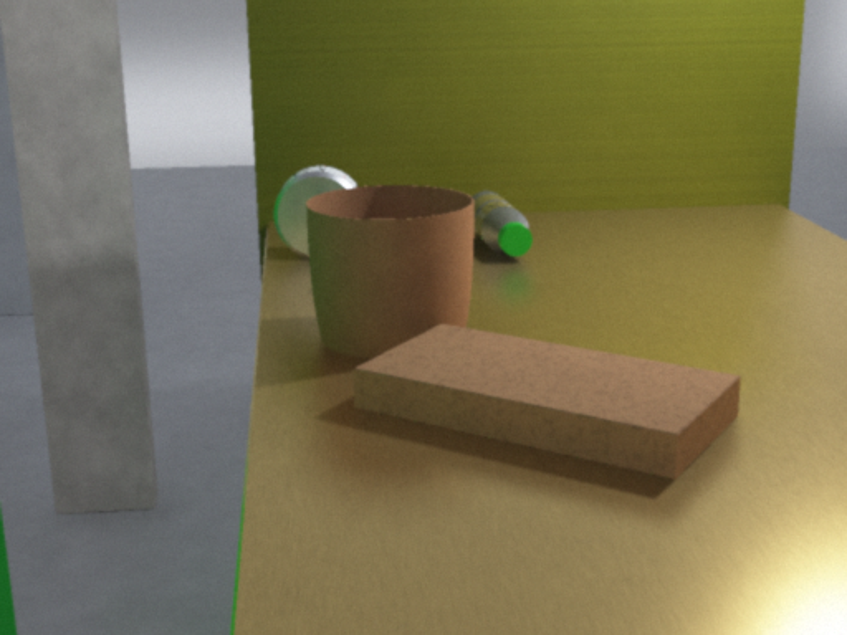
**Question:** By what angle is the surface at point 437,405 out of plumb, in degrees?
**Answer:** 0 deg

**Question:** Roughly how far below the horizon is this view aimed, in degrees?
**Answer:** 17 deg

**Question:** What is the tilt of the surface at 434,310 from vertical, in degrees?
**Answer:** 5 deg

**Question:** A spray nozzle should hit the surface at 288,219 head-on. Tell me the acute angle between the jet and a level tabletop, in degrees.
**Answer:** 0 deg

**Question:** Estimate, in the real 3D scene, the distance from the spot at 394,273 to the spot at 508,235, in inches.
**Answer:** 11.5 in

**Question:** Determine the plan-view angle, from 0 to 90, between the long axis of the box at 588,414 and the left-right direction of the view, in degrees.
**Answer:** 32 deg

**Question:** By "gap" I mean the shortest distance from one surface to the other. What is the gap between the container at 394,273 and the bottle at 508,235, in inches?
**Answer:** 6.7 in

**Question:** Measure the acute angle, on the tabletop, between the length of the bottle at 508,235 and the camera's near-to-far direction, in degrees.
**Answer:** 10 deg

